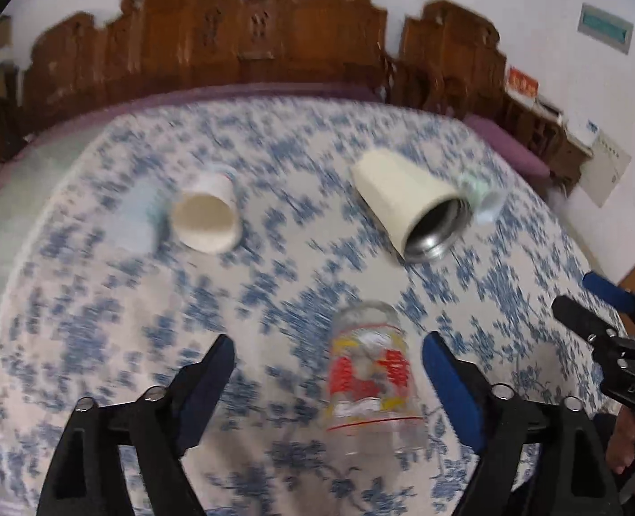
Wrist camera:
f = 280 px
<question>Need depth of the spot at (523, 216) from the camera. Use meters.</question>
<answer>About 0.397 m</answer>
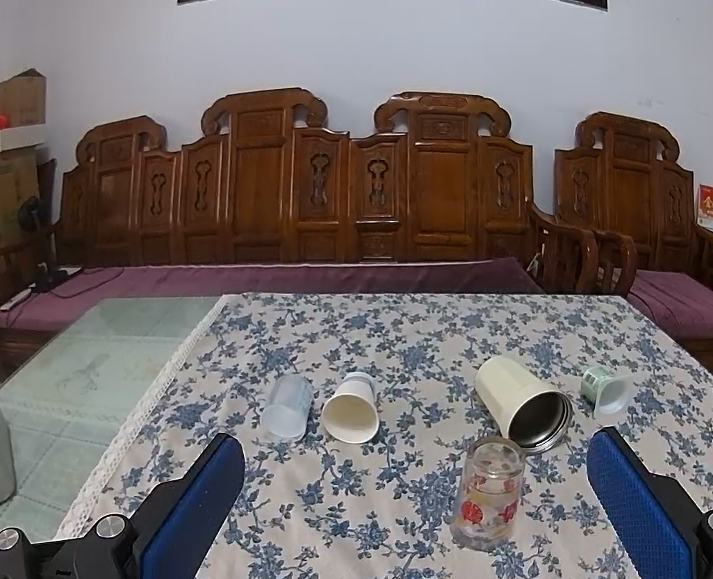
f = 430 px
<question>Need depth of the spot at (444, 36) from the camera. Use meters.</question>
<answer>About 1.427 m</answer>
